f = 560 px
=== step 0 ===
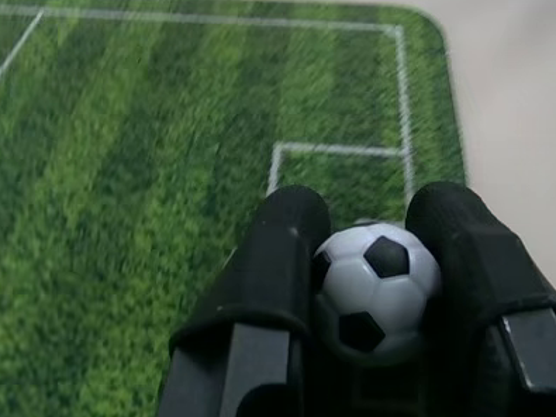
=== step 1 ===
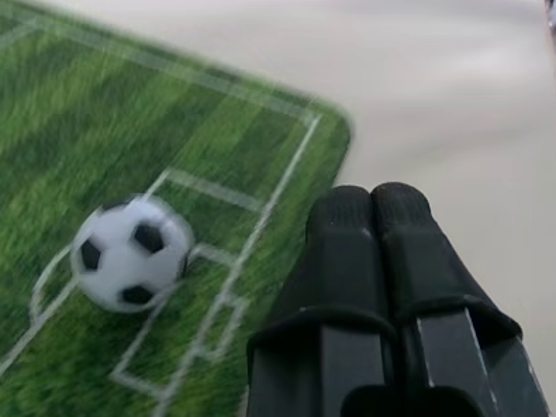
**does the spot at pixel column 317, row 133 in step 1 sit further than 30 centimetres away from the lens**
No.

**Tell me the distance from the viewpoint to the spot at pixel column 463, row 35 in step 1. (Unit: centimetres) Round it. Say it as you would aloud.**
Twenty-eight centimetres.

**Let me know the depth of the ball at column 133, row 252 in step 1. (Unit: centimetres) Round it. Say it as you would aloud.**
Twelve centimetres.

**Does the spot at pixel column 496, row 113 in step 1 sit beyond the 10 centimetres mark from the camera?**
Yes.

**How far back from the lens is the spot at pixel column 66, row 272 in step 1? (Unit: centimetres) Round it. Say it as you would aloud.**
Thirteen centimetres.

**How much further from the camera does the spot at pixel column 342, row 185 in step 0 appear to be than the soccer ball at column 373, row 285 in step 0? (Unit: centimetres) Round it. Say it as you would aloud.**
Five centimetres.

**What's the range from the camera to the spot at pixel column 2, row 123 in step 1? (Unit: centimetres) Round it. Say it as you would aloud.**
Seventeen centimetres.

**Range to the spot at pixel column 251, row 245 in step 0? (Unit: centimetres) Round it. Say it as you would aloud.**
Seven centimetres.

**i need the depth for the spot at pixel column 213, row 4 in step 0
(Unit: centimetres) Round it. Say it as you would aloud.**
Seventeen centimetres.

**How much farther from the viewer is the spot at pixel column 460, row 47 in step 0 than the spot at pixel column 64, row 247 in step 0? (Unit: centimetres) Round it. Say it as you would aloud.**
Four centimetres.

